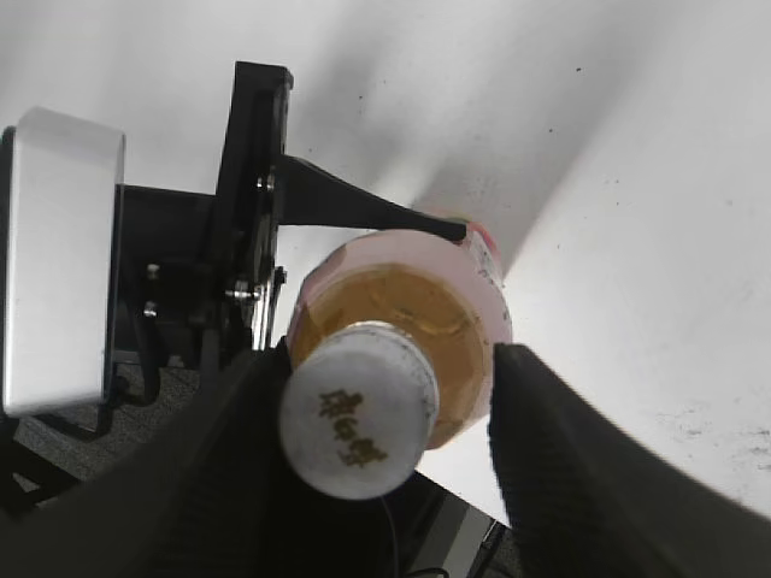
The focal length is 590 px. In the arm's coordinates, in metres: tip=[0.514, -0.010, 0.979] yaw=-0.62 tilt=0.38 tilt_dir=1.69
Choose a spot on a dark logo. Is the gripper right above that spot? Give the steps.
Dark logo: at (360, 452)
Where the gripper would land: (383, 390)
Offset right in the picture: about 0.000 m
Offset up in the picture: about -0.006 m
Picture right, in the arm's axes = (cos(yaw), sin(yaw)) = (cos(-0.62), sin(-0.62)) = (0.814, -0.581)
Picture up, in the arm's axes = (-sin(yaw), cos(yaw)) = (0.581, 0.814)
Move = offset right * picture right + offset up * picture up = 0.000 * (0.814, -0.581) + (-0.006) * (0.581, 0.814) = (-0.003, -0.005) m
New position = tip + move = (0.514, -0.010) + (-0.003, -0.005) = (0.511, -0.015) m
Length of the move = sqrt((-0.003)^2 + (-0.005)^2) = 0.006 m
Lined up (within 0.02 m)? 0.006 < 0.02, so yes
